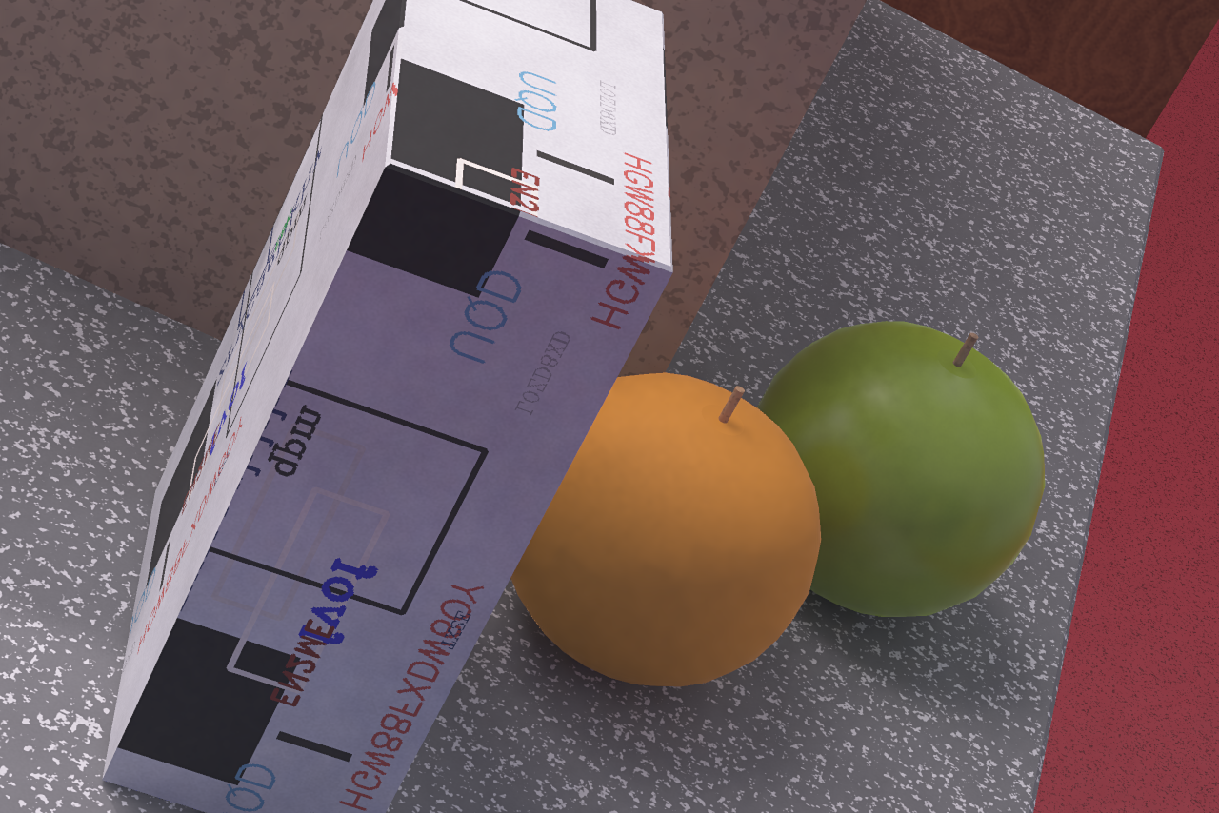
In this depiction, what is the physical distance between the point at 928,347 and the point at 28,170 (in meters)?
0.246

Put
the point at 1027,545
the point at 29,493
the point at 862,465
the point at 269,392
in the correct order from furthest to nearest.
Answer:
the point at 1027,545 > the point at 862,465 > the point at 29,493 > the point at 269,392

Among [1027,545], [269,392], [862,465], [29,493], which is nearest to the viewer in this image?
[269,392]

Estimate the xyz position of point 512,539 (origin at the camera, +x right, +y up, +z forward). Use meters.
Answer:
(-0.021, -0.028, 0.693)

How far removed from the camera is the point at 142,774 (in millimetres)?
731

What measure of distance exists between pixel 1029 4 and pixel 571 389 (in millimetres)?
742

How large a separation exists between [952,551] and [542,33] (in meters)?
0.226

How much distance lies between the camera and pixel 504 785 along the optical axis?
0.789 m

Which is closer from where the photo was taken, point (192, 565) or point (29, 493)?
point (192, 565)

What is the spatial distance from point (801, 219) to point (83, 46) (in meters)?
0.309

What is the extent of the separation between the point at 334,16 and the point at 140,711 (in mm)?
202

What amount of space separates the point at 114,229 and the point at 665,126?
22.4cm

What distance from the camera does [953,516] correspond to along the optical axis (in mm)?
864

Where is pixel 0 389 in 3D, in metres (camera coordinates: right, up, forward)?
(-0.155, 0.004, 0.828)

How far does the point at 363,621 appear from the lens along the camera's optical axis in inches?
27.78

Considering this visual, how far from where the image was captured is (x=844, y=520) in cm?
86.6

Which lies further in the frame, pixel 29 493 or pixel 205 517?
pixel 29 493

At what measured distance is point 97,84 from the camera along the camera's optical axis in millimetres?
848

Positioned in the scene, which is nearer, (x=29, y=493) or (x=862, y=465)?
(x=29, y=493)

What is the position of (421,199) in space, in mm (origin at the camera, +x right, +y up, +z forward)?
(-37, 41, 644)

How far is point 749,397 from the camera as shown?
975 millimetres

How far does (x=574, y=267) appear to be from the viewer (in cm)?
65.3

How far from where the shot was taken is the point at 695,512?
79.5 centimetres
